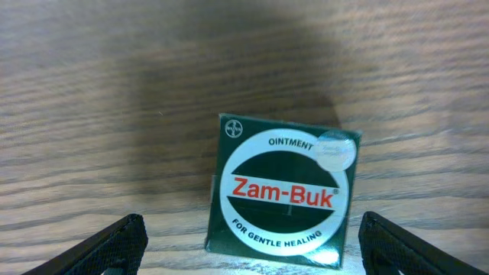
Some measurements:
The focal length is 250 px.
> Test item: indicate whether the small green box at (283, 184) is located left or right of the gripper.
right
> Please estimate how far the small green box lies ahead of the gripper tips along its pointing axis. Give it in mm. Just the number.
17
